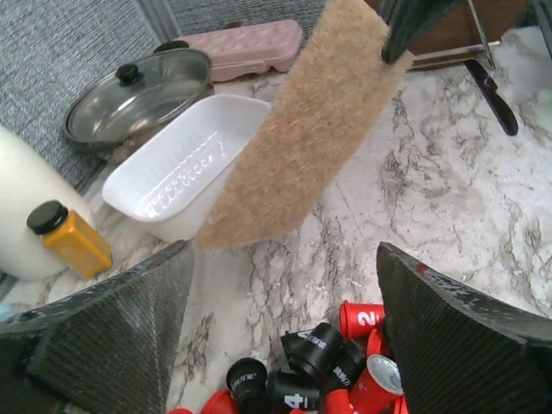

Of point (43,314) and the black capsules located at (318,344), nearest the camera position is point (43,314).
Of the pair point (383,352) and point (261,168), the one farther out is point (383,352).
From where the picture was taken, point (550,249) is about 0.351 meters away.
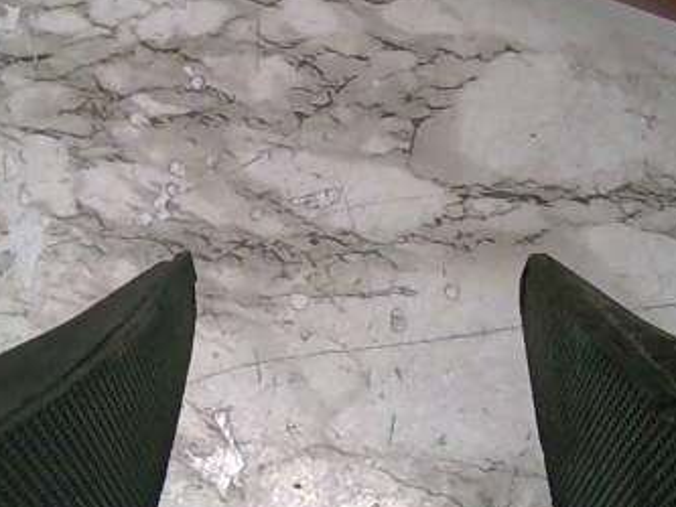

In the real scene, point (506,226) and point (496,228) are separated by 0.004 meters, point to point.
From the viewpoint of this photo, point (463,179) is 0.273 meters away.
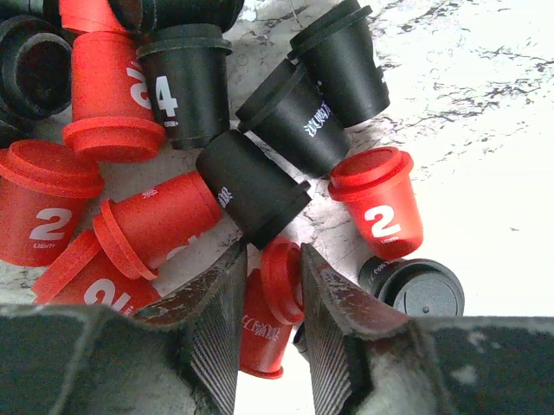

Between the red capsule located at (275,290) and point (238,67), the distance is 0.099 meters.
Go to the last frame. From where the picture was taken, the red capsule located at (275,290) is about 0.134 meters away.
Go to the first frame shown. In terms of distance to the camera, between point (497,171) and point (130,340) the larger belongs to point (497,171).
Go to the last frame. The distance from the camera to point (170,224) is 0.128 meters.
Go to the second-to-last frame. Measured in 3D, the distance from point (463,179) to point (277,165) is 0.066 meters.
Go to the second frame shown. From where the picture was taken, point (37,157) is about 0.303 meters away.
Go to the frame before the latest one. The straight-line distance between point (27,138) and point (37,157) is 0.008 meters.
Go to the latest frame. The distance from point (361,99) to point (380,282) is 0.073 meters.
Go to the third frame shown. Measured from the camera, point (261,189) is 0.129 meters away.
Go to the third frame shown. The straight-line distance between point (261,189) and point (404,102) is 0.086 meters.
